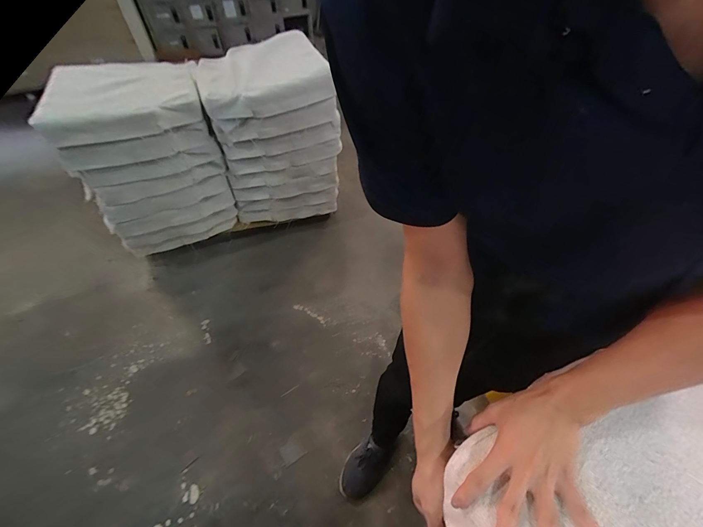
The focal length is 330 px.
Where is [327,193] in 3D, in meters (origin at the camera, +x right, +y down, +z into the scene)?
(-0.121, -0.347, 1.616)

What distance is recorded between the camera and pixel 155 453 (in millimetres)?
1140

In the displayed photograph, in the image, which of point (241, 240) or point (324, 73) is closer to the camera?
point (324, 73)

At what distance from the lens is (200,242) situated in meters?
1.69

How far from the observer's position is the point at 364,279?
1589 millimetres

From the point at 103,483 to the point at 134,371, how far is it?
0.40 meters

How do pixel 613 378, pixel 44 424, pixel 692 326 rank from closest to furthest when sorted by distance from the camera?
pixel 692 326, pixel 613 378, pixel 44 424

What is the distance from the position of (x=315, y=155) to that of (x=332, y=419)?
1081 millimetres

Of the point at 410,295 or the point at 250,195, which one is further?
the point at 250,195

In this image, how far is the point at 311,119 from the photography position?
4.430 feet

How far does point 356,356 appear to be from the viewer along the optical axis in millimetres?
1367

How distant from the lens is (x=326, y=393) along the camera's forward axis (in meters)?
1.27

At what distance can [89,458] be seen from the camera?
3.790 ft

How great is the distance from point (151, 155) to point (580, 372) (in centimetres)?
154.6

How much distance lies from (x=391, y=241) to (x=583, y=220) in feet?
4.51

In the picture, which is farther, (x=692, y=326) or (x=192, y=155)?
(x=192, y=155)

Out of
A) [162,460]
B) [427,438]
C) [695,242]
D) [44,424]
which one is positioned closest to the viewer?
[695,242]

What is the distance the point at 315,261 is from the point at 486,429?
51.68 inches

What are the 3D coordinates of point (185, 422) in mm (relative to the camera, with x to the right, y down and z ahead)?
(-613, 588, 1200)

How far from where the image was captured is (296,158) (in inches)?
56.41

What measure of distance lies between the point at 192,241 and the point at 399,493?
1435 millimetres

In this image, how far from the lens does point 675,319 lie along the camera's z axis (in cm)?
30.9

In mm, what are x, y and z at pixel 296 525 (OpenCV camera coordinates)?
(-173, 820, 1017)
